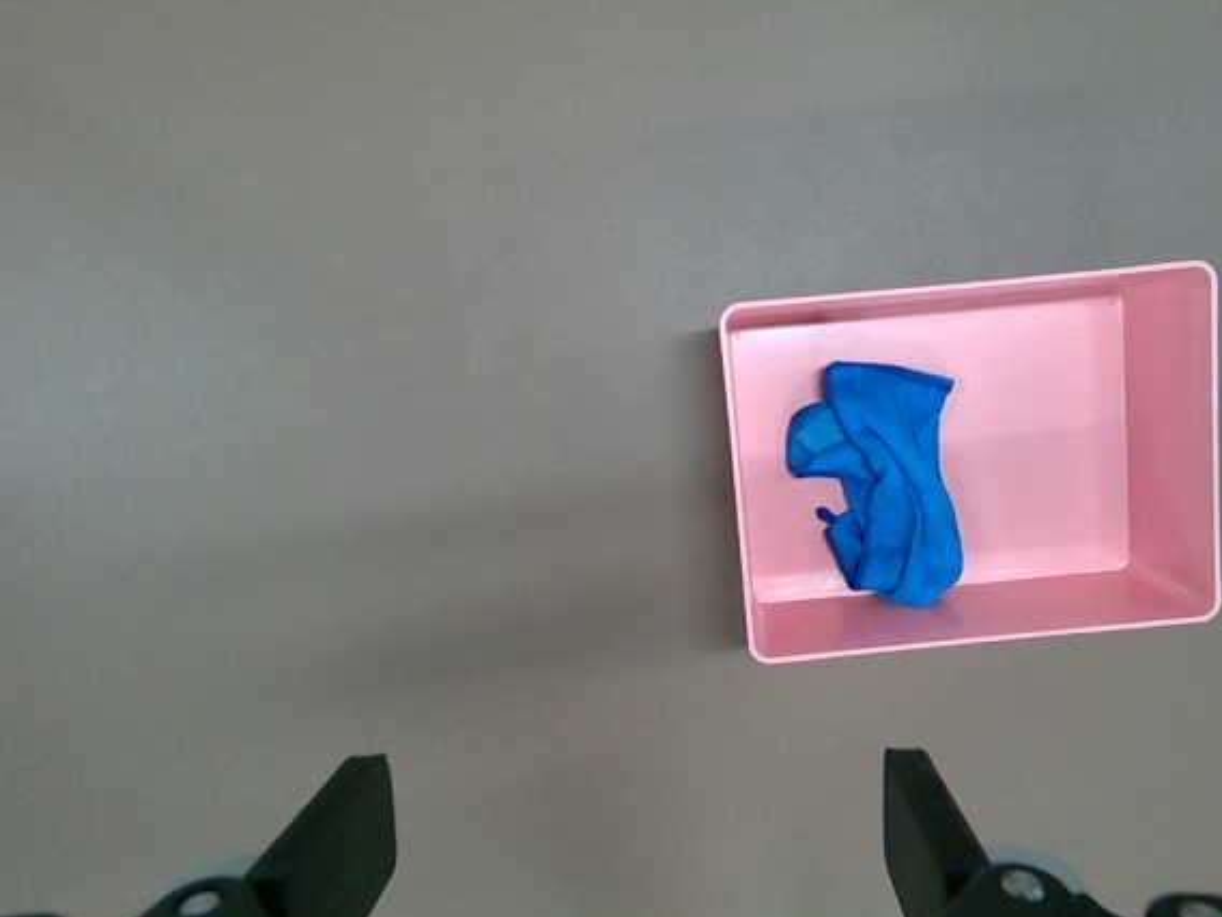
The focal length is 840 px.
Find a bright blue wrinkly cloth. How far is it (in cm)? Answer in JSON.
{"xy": [868, 438], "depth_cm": 60.9}
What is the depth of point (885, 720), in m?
0.67
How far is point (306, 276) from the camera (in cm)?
62.3
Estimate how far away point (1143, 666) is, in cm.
66.2
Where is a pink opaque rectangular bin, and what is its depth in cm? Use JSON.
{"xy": [1083, 407], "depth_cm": 63.1}
